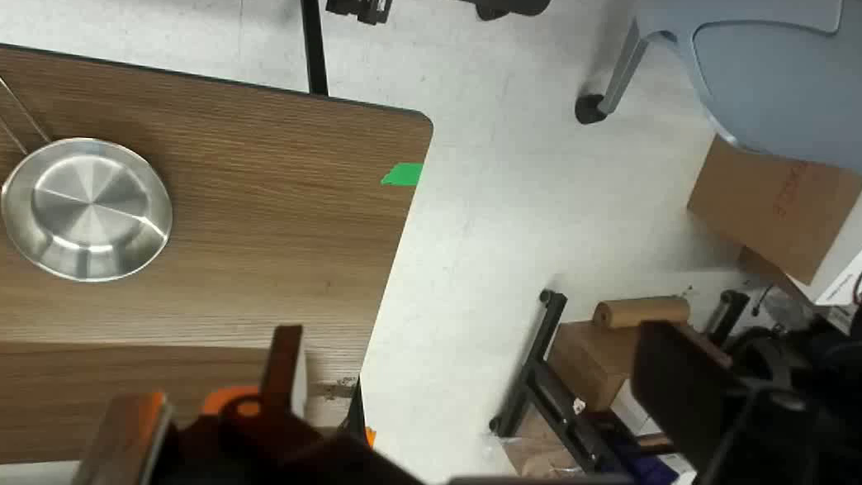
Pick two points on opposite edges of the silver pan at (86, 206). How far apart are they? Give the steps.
Physical size: about 11.6 cm
Edges: (17, 248), (81, 137)
Size in the image = sqrt((81 - 17)^2 + (248 - 137)^2) = 128 px
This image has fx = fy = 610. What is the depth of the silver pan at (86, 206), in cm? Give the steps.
Distance from the camera = focal length * physical size / size in the image = 610 * 11.6 / 128 = 55.3 cm
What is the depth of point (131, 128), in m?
0.515
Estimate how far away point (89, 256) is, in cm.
55.7
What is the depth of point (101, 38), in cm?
108.2
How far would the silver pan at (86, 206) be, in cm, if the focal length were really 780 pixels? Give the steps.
Distance from the camera = focal length * physical size / size in the image = 780 * 11.6 / 128 = 70.7 cm
